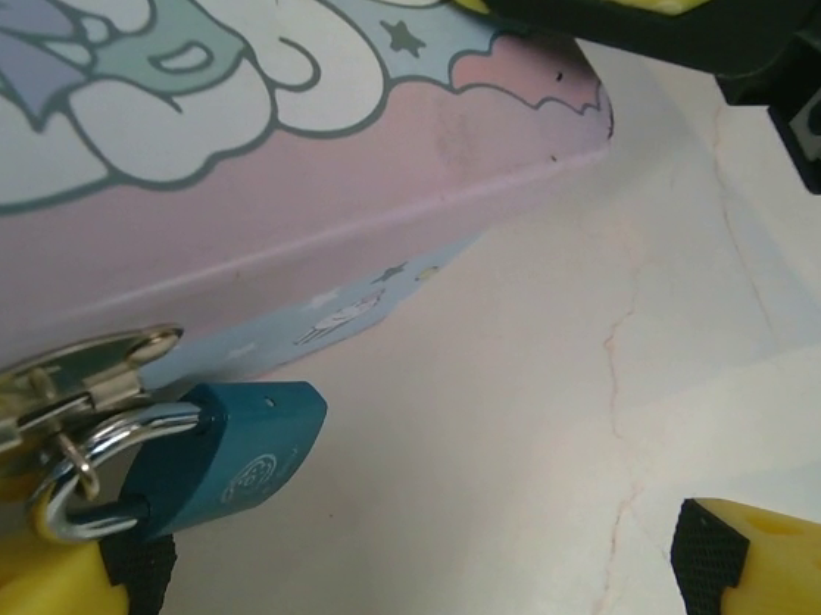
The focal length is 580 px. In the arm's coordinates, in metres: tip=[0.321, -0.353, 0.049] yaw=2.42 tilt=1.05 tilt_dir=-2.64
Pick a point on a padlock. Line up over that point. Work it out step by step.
Padlock: at (227, 446)
Spot straight below the gripper: (340, 551)
Gap right in the image ~ -0.032 m
Gap up in the image ~ 0.009 m
Image right, in the arm's axes = (cos(yaw), sin(yaw)) = (cos(2.42), sin(2.42)) = (-0.751, 0.661)
Image up, in the arm's axes = (-sin(yaw), cos(yaw)) = (-0.661, -0.751)
Move = gap right * image right + gap up * image up = -0.032 * (-0.751, 0.661) + 0.009 * (-0.661, -0.751) = (0.018, -0.028) m
Goal = tip + move = (0.321, -0.353) + (0.018, -0.028) = (0.339, -0.381) m
Distance to move = sqrt(0.018**2 + (-0.028)**2) = 0.033 m
Lined up to begin with (within 0.02 m)? 0.033 >= 0.02, so no
